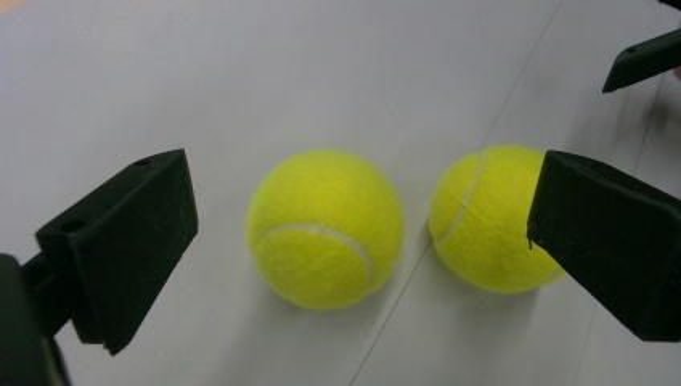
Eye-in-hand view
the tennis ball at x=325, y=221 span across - 0.061m.
